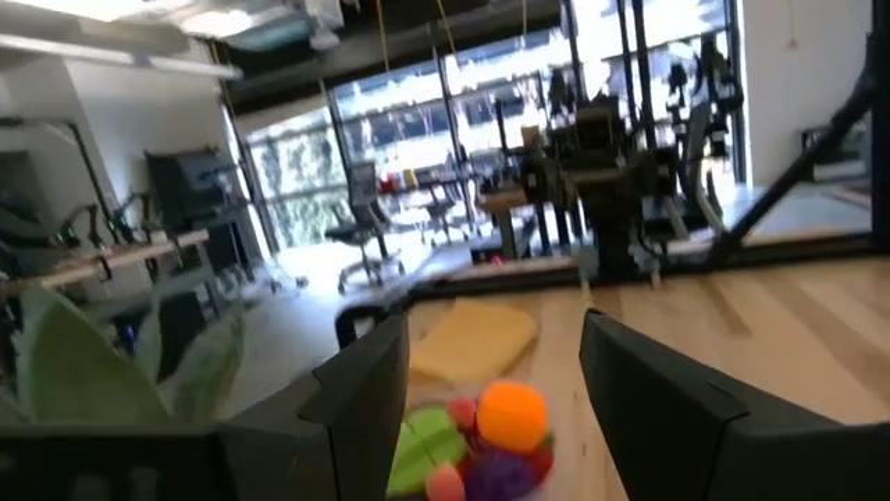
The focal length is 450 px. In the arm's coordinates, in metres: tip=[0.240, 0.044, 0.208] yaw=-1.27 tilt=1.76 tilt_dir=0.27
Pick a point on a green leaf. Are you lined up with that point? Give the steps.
Green leaf: pixel (212, 359)
Spot straight below the gripper: below the image
Gap right in the image ≈ -0.157 m
Gap up in the image ≈ 0.139 m
Image right, in the arm's axes = (cos(yaw), sin(yaw)) = (cos(-1.27), sin(-1.27)) = (0.296, -0.955)
Image up, in the arm's axes = (-sin(yaw), cos(yaw)) = (0.955, 0.296)
Move = gap right × image right + gap up × image up = -0.157 × (0.296, -0.955) + 0.139 × (0.955, 0.296) = (0.086, 0.191) m
New position = tip + move = (0.240, 0.044) + (0.086, 0.191) = (0.326, 0.235) m
Length of the move = √(0.086² + 0.191²) = 0.209 m
Lined up (within 0.02 m)? 0.209 ≥ 0.02, so no
